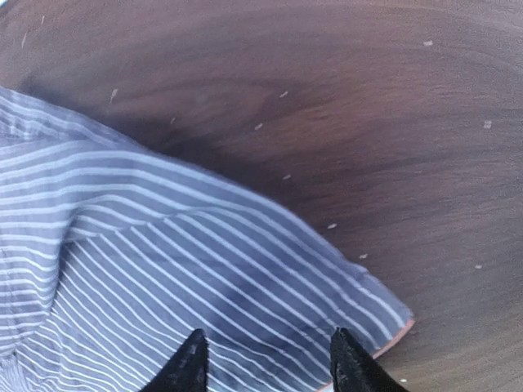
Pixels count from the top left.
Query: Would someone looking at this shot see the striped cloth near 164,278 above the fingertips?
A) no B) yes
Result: B
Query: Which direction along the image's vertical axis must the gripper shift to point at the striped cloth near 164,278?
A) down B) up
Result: B
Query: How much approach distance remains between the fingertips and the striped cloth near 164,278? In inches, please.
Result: 0.8 inches
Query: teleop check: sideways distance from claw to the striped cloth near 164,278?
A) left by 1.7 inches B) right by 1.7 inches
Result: A
